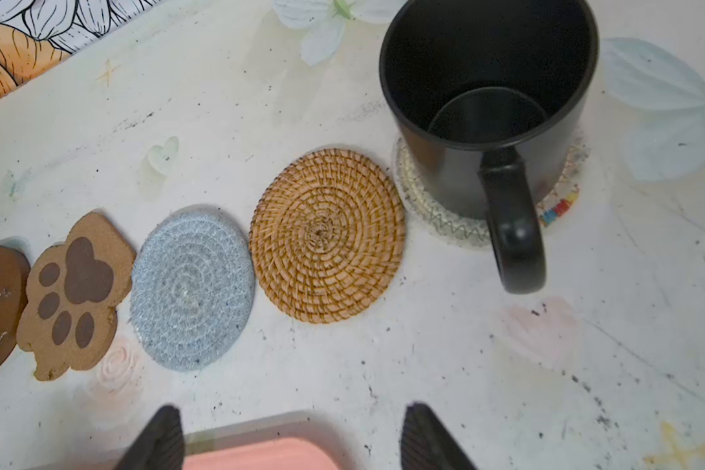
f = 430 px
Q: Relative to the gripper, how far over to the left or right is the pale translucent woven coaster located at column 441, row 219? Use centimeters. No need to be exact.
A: 9 centimetres to the right.
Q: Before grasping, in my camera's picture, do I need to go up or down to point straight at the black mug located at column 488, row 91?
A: Up.
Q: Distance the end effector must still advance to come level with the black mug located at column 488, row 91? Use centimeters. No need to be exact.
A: 18 centimetres.
